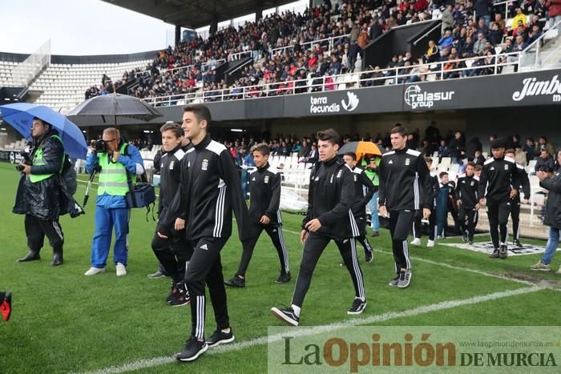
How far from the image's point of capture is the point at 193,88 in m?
31.3

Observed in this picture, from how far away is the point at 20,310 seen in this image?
16.3ft

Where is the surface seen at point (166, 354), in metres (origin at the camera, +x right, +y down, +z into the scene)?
(-0.89, 1.30, 3.94)

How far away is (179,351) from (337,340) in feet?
4.34

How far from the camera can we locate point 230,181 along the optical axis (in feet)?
13.1

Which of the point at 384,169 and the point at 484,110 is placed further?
the point at 484,110

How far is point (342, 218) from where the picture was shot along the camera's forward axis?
4816 mm

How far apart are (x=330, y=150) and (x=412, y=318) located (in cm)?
182

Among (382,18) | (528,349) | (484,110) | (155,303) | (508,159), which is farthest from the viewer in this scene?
(382,18)

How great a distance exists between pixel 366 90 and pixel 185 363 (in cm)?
1604

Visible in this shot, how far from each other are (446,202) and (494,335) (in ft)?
21.1

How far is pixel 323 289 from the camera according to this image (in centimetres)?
612

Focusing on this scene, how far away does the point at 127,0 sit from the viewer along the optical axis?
36938 mm

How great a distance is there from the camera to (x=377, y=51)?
69.2 ft

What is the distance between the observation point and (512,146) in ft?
51.4

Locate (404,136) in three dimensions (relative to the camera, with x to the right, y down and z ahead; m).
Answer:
(1.56, -0.64, 6.41)

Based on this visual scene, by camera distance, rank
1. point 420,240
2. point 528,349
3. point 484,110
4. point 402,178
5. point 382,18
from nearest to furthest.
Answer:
1. point 528,349
2. point 402,178
3. point 420,240
4. point 484,110
5. point 382,18

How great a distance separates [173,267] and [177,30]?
4061 cm

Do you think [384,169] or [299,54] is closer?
[384,169]

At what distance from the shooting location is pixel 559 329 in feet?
15.6

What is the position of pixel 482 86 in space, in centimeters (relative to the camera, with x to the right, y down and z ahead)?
(602, -299, 1517)

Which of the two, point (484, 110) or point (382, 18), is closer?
point (484, 110)

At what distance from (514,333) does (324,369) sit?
1970 mm
